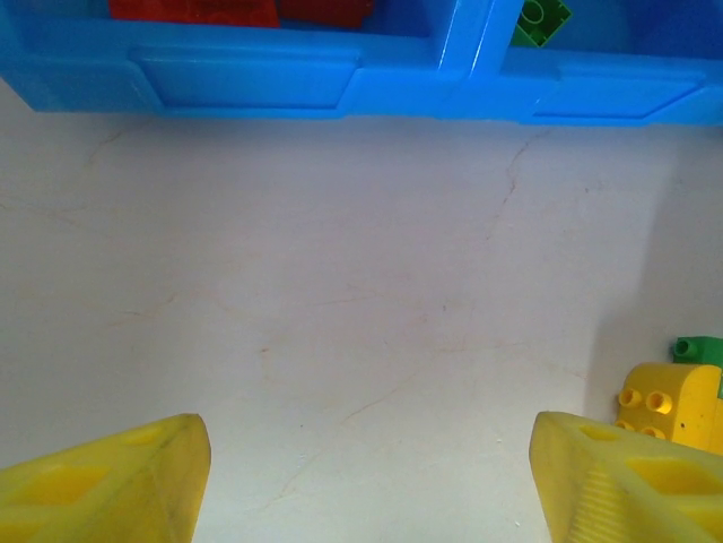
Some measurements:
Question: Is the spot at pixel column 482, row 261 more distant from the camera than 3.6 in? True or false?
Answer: true

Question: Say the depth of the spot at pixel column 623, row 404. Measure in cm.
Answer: I'd say 20.9 cm.

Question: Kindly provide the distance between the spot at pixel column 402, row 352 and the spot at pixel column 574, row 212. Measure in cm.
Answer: About 11.8 cm, straight-line.

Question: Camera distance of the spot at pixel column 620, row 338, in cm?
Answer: Its depth is about 22.3 cm.

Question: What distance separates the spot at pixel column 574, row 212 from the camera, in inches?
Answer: 9.0 in, roughly.

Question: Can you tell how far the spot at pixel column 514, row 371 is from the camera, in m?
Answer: Estimated at 0.207 m.

